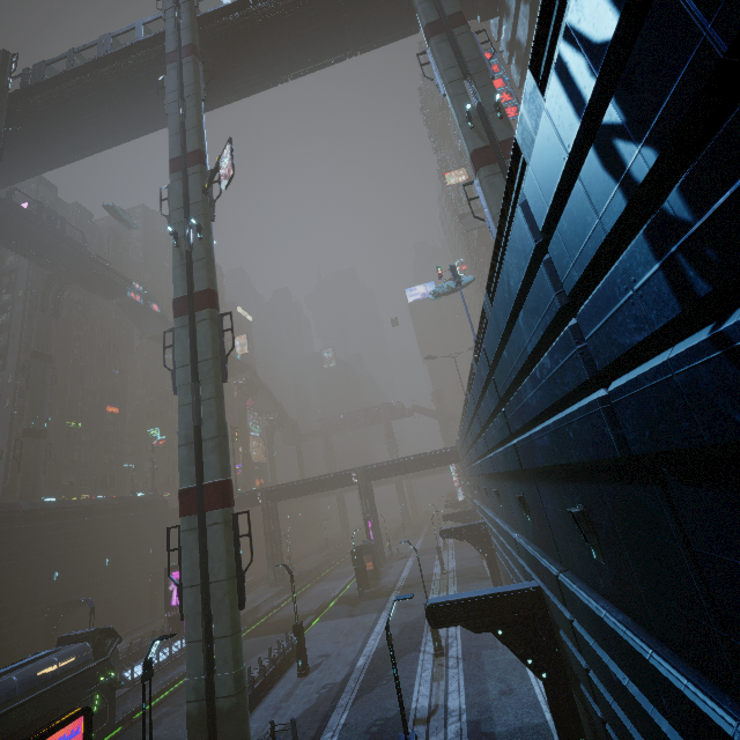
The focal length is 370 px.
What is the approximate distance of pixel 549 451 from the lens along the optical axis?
6711 mm

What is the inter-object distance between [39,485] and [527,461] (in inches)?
1974

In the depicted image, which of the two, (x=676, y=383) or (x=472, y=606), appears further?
(x=472, y=606)

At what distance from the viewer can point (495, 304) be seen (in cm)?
796

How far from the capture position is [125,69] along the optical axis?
2736 cm

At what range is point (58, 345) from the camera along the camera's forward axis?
52.0m

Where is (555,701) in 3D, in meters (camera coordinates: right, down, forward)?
(5.29, 9.45, 10.55)

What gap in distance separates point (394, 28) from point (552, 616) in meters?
37.8

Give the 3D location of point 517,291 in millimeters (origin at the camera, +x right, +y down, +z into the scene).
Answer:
(2482, -1314, 6230)

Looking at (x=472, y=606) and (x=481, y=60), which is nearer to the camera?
(x=472, y=606)

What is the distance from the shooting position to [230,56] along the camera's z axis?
2783 cm

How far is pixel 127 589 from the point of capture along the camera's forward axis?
41156 millimetres

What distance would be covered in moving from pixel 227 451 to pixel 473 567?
30.4 metres

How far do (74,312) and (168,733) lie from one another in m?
55.8

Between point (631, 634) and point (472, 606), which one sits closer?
point (631, 634)

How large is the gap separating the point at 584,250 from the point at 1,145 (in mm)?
39934

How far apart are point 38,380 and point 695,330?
55612mm

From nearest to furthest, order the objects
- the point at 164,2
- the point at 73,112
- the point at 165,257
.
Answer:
the point at 164,2 < the point at 73,112 < the point at 165,257

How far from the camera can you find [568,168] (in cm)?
370

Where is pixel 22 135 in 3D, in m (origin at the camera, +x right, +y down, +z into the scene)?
(-28.35, -19.10, 30.19)

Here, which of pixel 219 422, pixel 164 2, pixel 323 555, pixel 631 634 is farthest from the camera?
pixel 323 555

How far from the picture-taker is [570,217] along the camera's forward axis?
3840 millimetres

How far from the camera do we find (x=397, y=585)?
3509 centimetres
